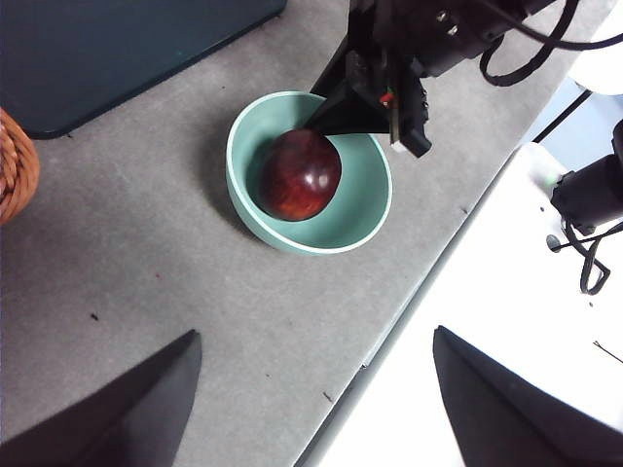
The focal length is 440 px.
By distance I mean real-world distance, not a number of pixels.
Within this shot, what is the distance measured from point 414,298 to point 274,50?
246mm

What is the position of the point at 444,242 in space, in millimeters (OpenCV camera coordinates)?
(112, 8, 394)

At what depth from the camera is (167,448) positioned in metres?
0.101

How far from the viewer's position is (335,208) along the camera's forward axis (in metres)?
0.340

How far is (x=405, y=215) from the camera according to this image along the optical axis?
387 millimetres

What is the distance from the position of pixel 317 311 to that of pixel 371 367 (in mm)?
57

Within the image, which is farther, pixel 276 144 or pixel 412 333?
pixel 412 333

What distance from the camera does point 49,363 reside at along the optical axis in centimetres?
24.7

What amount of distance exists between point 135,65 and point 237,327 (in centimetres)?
20.3

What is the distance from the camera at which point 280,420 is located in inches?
11.31

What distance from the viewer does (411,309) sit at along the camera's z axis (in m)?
0.358

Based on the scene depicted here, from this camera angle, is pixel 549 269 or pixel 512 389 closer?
pixel 512 389

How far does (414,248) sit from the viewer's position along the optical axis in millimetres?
379

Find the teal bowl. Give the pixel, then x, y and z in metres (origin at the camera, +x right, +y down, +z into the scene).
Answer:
(359, 209), at (0.030, -0.018, 0.326)

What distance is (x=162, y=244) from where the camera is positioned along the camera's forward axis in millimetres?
293

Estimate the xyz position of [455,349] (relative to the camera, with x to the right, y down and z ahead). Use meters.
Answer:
(0.032, 0.027, 0.104)

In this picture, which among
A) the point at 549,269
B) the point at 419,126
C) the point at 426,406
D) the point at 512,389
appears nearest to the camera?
the point at 512,389

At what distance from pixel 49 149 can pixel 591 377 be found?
480 mm
